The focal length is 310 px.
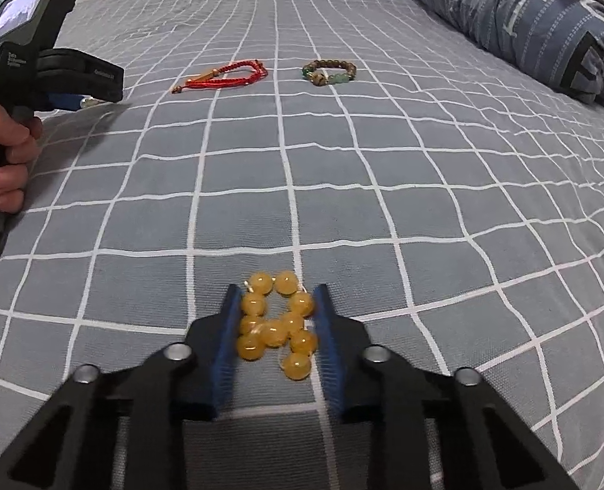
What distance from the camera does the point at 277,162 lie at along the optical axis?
0.565 ft

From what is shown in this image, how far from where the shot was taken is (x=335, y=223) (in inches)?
5.84

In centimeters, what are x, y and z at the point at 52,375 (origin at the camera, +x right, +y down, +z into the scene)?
(-9.9, 5.6, 8.6)

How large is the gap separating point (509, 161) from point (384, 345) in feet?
0.615

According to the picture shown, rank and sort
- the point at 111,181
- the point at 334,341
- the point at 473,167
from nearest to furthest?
the point at 334,341
the point at 111,181
the point at 473,167

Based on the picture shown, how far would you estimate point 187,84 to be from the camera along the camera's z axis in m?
0.232

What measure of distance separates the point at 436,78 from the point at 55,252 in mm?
385

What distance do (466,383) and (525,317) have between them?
7.9 cm

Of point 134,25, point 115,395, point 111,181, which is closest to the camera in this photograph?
point 115,395

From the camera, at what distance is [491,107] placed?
0.254 meters

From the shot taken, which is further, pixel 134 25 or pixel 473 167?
pixel 134 25

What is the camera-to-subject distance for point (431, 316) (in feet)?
0.391

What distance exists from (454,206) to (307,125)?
10.9cm

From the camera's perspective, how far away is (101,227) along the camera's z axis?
13.5 cm

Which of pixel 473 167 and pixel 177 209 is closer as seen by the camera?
pixel 177 209

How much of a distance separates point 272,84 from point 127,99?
0.135 metres

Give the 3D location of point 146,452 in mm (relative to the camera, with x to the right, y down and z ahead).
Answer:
(-30, 43, 45)

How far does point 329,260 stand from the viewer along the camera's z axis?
0.445 feet

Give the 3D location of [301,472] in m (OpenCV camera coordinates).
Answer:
(0.001, 0.073, 0.079)

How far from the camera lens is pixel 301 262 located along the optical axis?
13.4cm

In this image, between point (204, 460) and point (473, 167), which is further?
point (473, 167)

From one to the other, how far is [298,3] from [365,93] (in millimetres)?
591

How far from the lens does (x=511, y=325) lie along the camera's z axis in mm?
113
